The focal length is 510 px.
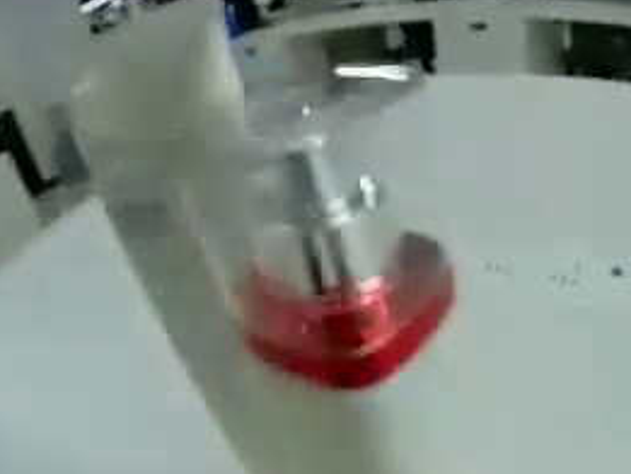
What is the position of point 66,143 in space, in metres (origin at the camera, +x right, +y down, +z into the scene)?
(-2.131, -0.916, 3.993)

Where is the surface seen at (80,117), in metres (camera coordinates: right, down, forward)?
(-0.058, -0.033, 0.116)

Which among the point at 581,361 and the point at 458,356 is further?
the point at 458,356

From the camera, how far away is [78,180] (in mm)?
4000

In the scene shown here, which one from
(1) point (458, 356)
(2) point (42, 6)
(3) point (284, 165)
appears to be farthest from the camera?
(2) point (42, 6)

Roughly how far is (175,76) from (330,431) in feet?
0.262

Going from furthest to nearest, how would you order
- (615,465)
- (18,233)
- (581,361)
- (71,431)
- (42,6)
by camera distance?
(42,6) → (18,233) → (71,431) → (581,361) → (615,465)

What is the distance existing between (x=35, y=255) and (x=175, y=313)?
0.549 metres

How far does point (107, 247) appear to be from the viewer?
50.4cm

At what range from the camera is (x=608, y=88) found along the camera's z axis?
652mm

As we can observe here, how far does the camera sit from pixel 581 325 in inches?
9.47

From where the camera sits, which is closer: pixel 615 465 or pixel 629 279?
pixel 615 465

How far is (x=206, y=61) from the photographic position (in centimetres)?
9.6

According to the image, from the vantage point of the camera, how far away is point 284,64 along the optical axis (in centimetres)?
250.1

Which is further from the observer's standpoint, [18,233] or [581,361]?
[18,233]

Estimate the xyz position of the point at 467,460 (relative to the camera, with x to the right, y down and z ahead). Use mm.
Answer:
(63, 91, 188)

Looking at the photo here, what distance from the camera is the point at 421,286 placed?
0.292 feet

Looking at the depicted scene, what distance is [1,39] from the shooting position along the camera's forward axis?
3562 mm

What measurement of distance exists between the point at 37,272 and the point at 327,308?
0.542 metres

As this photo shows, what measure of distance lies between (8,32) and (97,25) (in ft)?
4.549

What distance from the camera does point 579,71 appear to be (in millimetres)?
2630

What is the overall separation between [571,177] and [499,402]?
0.870 feet

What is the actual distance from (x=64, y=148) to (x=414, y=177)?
428.7 centimetres
